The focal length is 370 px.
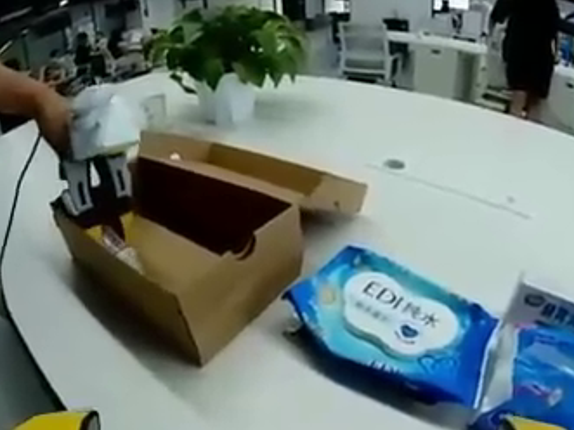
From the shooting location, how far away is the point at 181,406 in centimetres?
26.7

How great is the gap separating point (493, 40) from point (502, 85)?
1.310ft

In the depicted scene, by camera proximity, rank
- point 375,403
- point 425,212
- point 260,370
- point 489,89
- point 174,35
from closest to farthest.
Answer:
point 375,403 → point 260,370 → point 425,212 → point 174,35 → point 489,89

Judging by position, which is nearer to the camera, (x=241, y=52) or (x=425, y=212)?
(x=425, y=212)

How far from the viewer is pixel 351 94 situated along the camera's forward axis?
1092 millimetres

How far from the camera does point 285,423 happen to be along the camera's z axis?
25.3 cm

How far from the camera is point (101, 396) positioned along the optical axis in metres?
0.273

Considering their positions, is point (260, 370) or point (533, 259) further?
point (533, 259)

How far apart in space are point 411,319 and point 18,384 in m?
0.383

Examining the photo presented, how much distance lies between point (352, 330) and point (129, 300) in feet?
0.723

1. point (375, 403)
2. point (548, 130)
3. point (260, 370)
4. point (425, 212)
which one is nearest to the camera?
point (375, 403)

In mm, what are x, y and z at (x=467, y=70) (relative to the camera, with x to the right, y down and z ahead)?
(1617, -1351, 2871)

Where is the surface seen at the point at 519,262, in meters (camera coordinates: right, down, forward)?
(0.291, 0.054, 0.392)

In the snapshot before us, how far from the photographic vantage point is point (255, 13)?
766 mm

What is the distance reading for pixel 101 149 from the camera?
336mm

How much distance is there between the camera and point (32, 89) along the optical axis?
333mm

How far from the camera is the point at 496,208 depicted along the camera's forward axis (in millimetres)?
499

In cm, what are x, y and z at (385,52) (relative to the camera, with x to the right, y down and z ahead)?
(91.0, -153.5, 312.0)

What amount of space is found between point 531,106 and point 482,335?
2.917 m

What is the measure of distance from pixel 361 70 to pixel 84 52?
488.4cm

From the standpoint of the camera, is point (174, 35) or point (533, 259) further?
point (174, 35)

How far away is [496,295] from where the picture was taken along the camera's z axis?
35.1cm

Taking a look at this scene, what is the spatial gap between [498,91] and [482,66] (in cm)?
29.8
